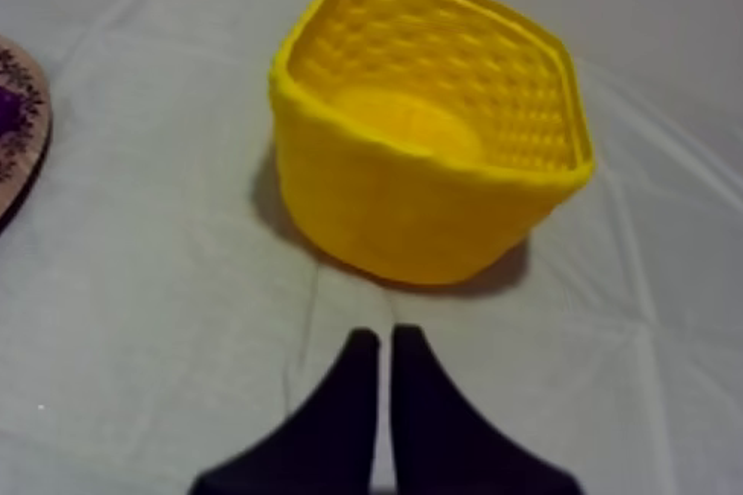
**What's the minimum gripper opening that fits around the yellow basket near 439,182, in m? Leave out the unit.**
0.16

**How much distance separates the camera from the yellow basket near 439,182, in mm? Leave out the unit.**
272

